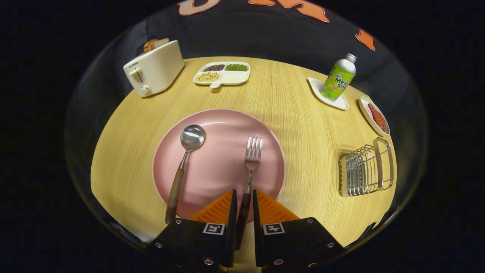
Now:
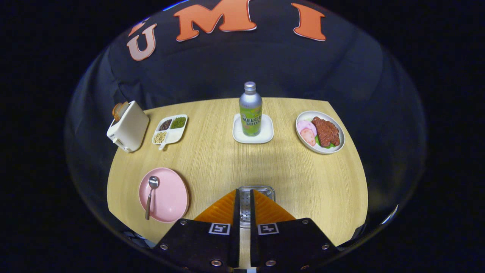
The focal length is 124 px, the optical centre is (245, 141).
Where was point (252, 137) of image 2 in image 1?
[331, 101]
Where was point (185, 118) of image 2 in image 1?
[245, 65]
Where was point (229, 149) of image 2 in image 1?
[314, 107]
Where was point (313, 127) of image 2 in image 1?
[369, 110]
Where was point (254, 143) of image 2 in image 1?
[336, 107]
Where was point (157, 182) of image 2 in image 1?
[201, 137]
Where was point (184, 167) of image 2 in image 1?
[258, 113]
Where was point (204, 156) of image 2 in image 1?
[286, 107]
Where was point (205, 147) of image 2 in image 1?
[285, 98]
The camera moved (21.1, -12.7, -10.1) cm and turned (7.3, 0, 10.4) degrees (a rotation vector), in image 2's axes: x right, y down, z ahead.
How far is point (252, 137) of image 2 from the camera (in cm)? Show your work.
Same point in image 1: (331, 101)
Lens distortion: too large to triangulate
Depth ≈ 40.6 cm
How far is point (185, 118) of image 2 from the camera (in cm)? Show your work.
Same point in image 1: (245, 65)
Lens distortion: too large to triangulate
Depth ≈ 47.8 cm
